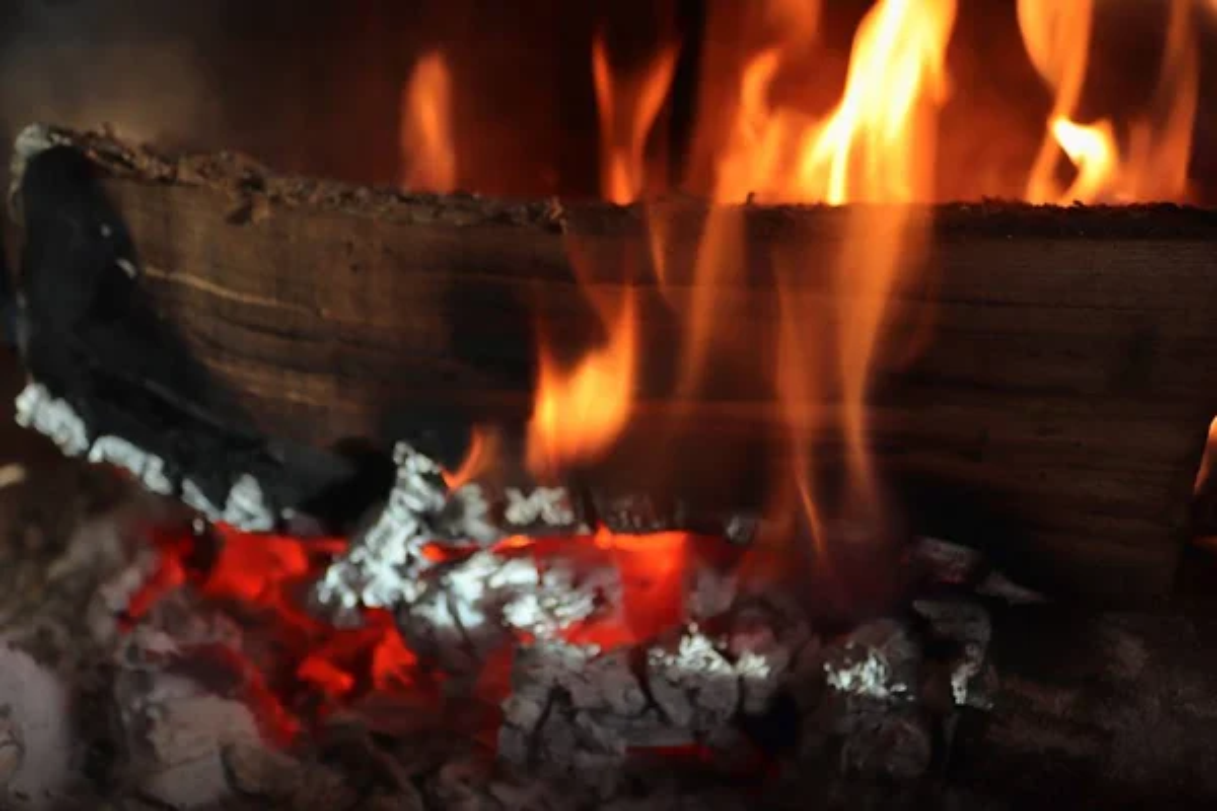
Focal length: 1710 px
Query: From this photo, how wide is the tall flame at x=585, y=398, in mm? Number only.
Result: 25
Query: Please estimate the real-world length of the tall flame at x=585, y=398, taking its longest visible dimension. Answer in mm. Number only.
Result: 52
